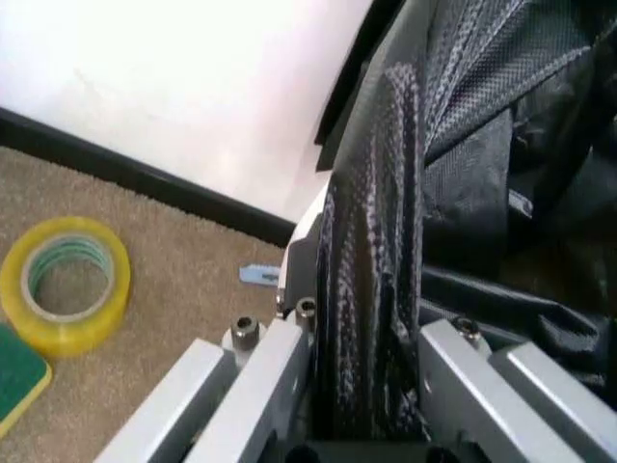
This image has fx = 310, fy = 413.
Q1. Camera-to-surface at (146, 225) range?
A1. It's 18.2 in away.

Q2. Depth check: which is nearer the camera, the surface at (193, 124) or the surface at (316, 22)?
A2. The surface at (316, 22) is the nearer one.

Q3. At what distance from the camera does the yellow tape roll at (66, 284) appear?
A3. It's 15.1 in away.

